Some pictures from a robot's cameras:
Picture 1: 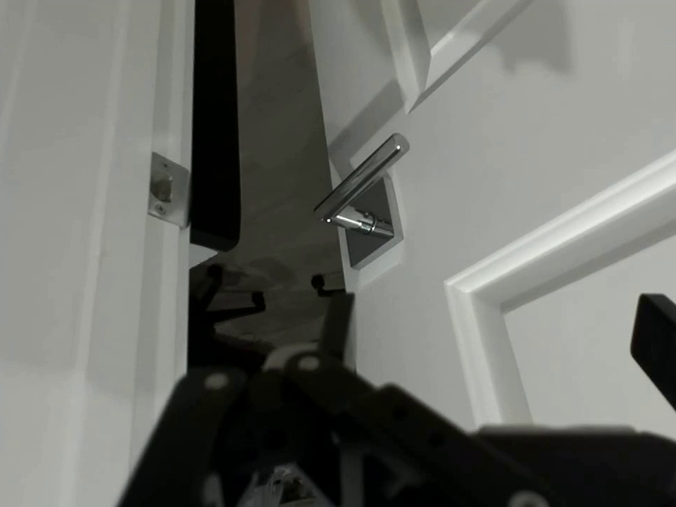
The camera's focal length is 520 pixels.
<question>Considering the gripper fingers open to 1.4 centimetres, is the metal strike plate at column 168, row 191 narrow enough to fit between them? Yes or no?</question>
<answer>No.</answer>
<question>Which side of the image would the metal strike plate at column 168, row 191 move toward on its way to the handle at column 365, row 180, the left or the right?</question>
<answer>Right.</answer>
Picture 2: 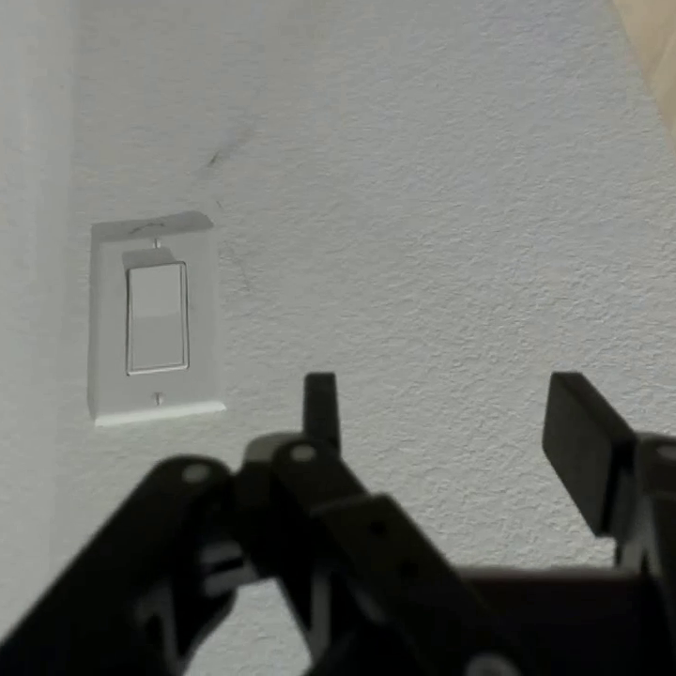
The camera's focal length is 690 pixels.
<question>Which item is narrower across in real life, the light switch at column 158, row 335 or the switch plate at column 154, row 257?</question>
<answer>The light switch.</answer>
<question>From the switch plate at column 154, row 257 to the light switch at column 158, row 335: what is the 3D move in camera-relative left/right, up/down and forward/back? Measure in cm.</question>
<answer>0.7 centimetres to the right; 4.5 centimetres down; 2.2 centimetres back.</answer>
